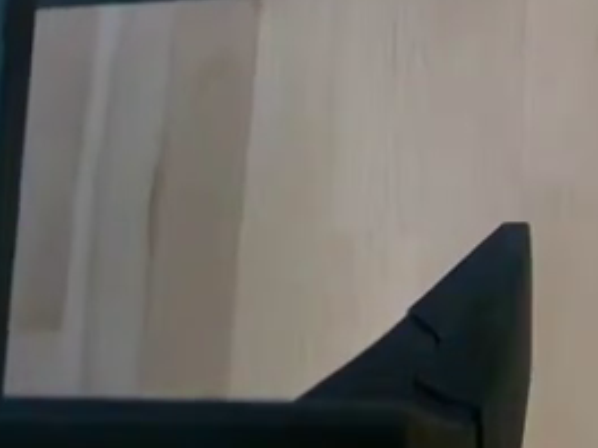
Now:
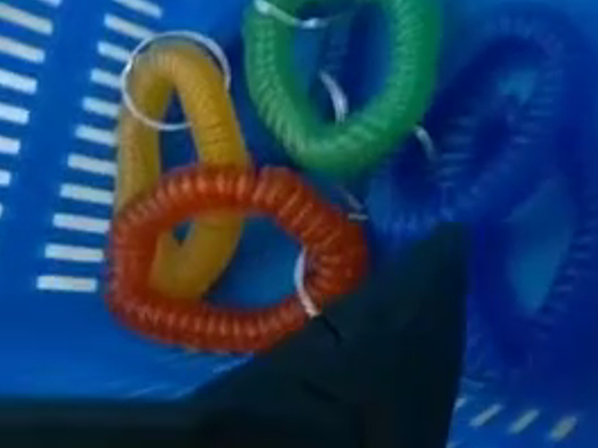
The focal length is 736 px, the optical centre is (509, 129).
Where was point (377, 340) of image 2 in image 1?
on the gripper
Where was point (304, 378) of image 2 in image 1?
on the gripper
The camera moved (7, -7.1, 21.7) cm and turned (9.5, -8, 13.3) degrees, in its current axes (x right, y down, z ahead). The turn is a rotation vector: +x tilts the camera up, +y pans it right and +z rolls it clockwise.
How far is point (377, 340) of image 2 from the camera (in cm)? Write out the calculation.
Same point in image 1: it moves with the camera, so can't triangulate
Depth by eye ≈ 6.8 cm
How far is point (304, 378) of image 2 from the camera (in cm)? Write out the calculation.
Same point in image 1: it moves with the camera, so can't triangulate
Depth by eye ≈ 6.1 cm
